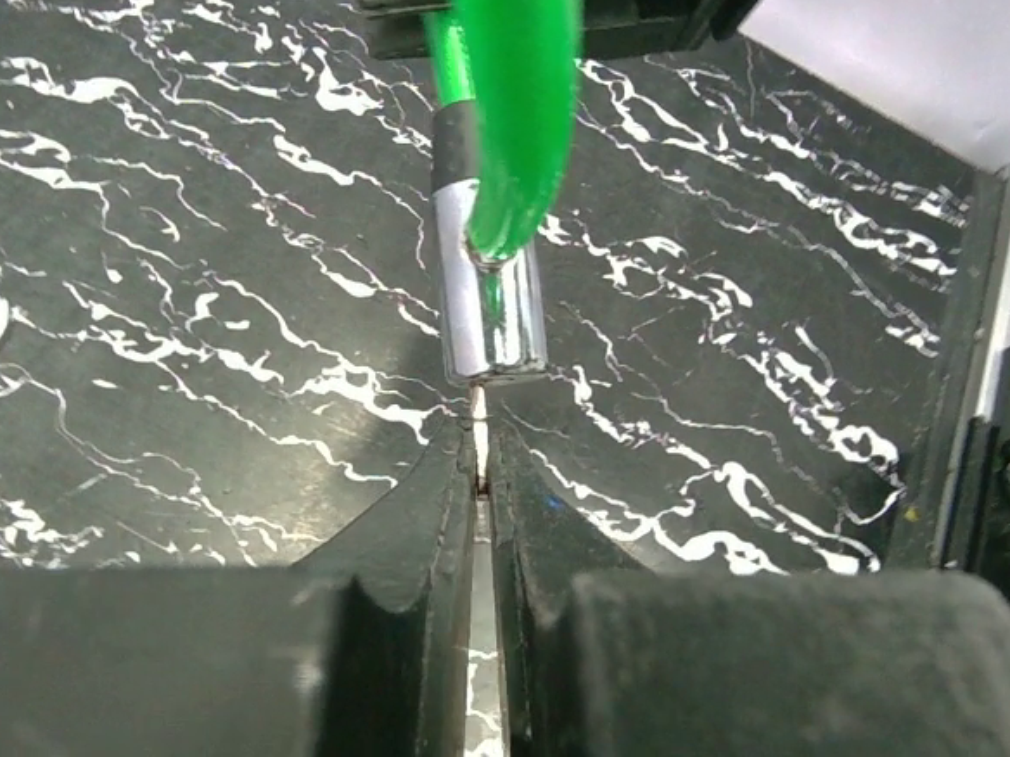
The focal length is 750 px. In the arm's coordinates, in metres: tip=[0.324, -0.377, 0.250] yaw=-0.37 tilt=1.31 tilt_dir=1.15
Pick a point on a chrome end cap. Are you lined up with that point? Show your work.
Chrome end cap: pixel (492, 299)
Where the gripper would land if it went straight down: (379, 585)
Offset right in the picture: about -0.003 m
Offset up in the picture: about 0.020 m
Picture right, in the arm's axes = (cos(yaw), sin(yaw)) = (cos(-0.37), sin(-0.37)) = (0.932, -0.362)
Picture up, in the arm's axes = (-sin(yaw), cos(yaw)) = (0.362, 0.932)
Move = offset right * picture right + offset up * picture up = -0.003 * (0.932, -0.362) + 0.020 * (0.362, 0.932) = (0.004, 0.020) m
Target = tip + move = (0.324, -0.377) + (0.004, 0.020) = (0.328, -0.357) m
Distance to move = sqrt(0.004^2 + 0.020^2) = 0.02040 m
Lined up (within 0.02 m)? 0.02040 >= 0.02, so no
